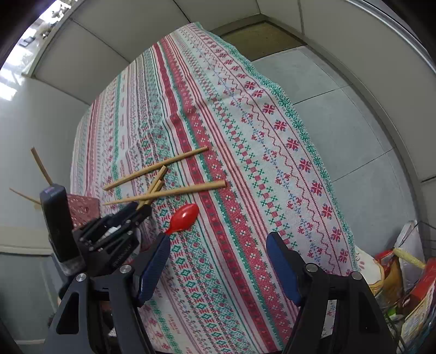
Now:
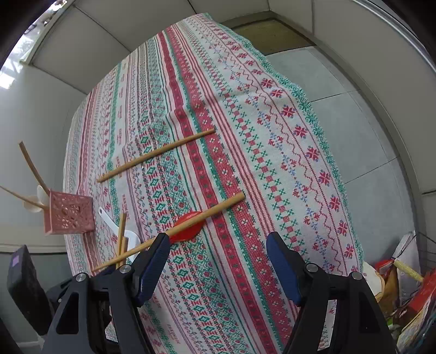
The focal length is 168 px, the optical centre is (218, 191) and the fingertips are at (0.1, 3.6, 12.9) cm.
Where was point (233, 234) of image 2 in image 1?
[223, 221]
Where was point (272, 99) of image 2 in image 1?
[253, 99]
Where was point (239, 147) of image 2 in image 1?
[226, 144]
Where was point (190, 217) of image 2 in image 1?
[186, 208]
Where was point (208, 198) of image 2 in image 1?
[200, 191]
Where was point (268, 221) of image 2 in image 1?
[254, 207]
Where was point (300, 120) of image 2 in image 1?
[280, 115]
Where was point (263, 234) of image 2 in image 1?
[250, 220]
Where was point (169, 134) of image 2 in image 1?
[166, 138]
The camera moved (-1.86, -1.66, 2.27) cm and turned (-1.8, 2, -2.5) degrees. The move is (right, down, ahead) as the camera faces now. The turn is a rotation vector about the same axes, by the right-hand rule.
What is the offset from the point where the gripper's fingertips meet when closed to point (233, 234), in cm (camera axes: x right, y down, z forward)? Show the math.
Same point in image 1: (223, 221)
Lens distortion: small
Corrected for the turn = (223, 221) rotated by (1.8, -2, 2.5) degrees = (216, 216)
Parallax in y = 216 − 234 = -18 px
Pixels from centre = 216 − 191 = 25 px
Depth = (focal length × move down − pixels from centre × move ahead) ÷ parallax = (168 × (-1.66) − 25 × 2.27) ÷ (-18) = (-278.88 − 56.75) ÷ (-18) = -335.63 ÷ (-18) = 18.6 cm
Right of the camera = (x − centre x) × depth ÷ focal length = (233 − 218) × 18.6 ÷ 168 = 1.7 cm
Down from the camera = (y − centre y) × depth ÷ focal length = (234 − 191) × 18.6 ÷ 168 = 4.8 cm
Offset = (right, down, depth) − fingertips = (1.7, 4.8, 18.6) − (0.1, 3.6, 12.9) = (1.6, 1.2, 5.7) cm
Is that point where the fingertips would close? no
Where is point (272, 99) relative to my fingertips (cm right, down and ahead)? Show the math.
Same point in image 1: (253, 99)
Lens distortion: too large to triangulate
Depth by eye ≈ 17.1 cm
Right of the camera ≈ 6.3 cm
Down from the camera ≈ -10.9 cm
Offset = (right, down, depth) − fingertips = (6.3, -10.9, 17.1) − (0.1, 3.6, 12.9) = (6.2, -14.5, 4.2) cm
Is that point where the fingertips would close? no
